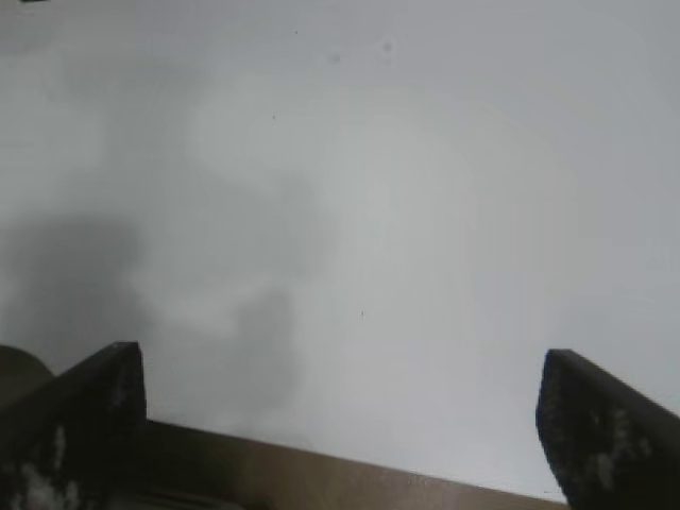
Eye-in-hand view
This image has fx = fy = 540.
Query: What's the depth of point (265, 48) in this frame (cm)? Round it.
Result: 39 cm
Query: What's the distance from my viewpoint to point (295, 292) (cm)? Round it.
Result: 33 cm
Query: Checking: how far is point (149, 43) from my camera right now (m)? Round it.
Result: 0.39 m
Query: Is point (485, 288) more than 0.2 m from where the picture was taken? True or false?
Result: true
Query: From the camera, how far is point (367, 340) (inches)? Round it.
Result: 13 in
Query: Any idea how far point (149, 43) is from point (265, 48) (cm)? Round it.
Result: 8 cm
